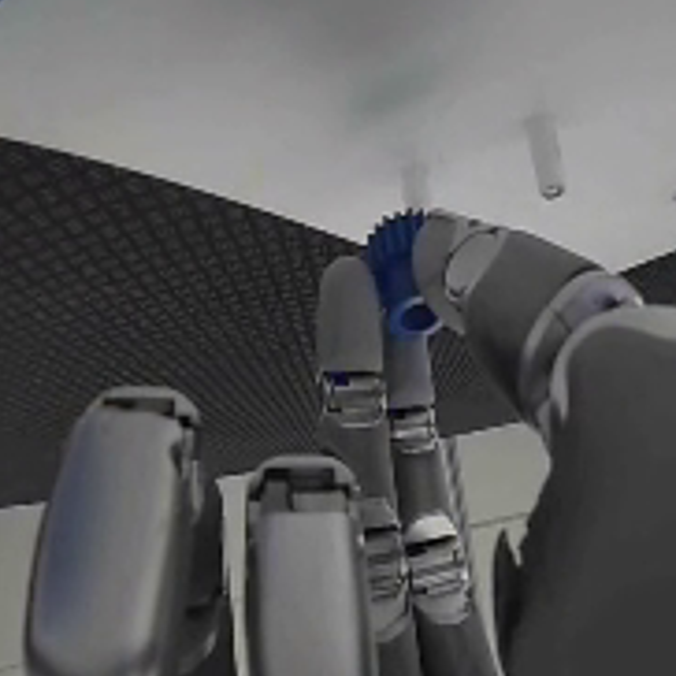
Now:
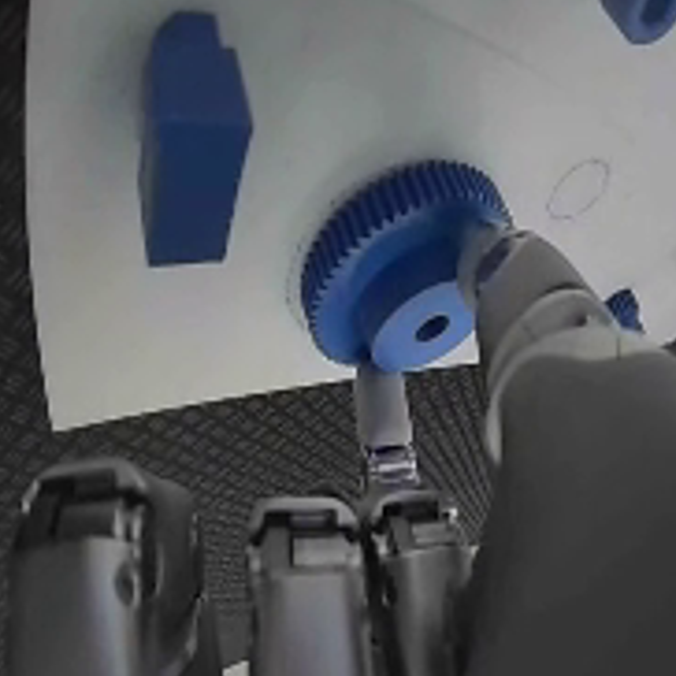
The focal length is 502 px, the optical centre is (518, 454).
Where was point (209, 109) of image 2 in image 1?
moved
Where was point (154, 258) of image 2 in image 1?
moved
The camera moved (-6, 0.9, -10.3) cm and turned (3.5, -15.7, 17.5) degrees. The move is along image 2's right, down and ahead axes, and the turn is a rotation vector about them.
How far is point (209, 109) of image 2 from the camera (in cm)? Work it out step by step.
Match in image 1: it moved, so can't triangulate
Depth by eye ≈ 5.3 cm
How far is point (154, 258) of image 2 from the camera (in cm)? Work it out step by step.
Match in image 1: it moved, so can't triangulate
Depth by eye ≈ 6.1 cm
